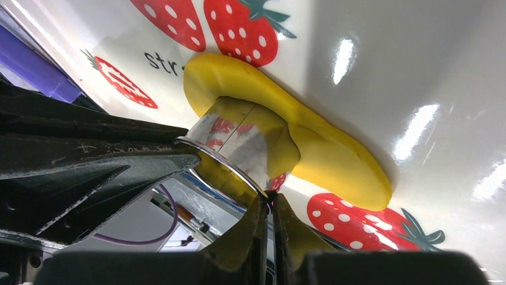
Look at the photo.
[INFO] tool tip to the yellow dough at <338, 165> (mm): 38
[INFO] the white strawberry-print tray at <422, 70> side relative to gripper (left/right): right
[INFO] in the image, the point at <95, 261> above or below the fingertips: below
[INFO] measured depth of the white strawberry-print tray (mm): 78
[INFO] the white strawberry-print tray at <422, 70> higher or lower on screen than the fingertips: higher
